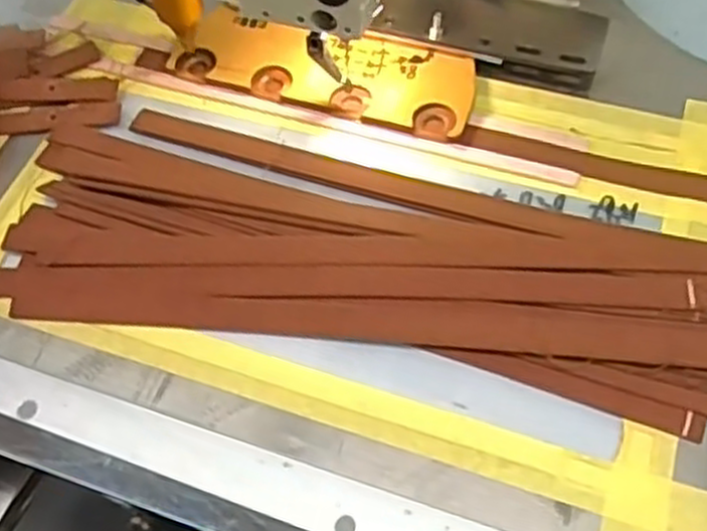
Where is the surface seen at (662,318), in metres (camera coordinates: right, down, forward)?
(0.142, 0.024, 0.371)

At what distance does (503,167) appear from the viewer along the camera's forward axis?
0.441 metres

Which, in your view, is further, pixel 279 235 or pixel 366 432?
pixel 279 235

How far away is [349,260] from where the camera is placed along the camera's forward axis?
397 millimetres

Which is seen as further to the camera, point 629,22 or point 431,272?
point 629,22

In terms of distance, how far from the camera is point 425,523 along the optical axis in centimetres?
34.0

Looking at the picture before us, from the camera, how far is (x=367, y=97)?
464mm

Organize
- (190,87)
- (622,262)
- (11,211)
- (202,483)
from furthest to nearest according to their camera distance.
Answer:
1. (190,87)
2. (11,211)
3. (622,262)
4. (202,483)

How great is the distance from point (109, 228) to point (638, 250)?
0.267m

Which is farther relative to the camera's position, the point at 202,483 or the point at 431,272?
the point at 431,272

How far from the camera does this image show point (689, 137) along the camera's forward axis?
0.445m

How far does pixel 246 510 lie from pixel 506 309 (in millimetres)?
149

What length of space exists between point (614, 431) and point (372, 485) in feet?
0.361

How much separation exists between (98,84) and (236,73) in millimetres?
84

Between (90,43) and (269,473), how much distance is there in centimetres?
30.0

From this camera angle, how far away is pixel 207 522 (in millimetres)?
341

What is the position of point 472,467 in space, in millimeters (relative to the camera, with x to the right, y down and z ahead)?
(52, 88, 349)

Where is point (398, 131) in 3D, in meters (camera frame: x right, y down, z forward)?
(0.026, -0.076, 0.456)

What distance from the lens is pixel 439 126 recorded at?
1.488 feet

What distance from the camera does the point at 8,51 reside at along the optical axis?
1.579 feet

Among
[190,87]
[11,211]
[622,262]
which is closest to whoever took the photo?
[622,262]

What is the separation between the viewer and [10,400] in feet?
1.223

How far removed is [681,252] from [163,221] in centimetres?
25.9
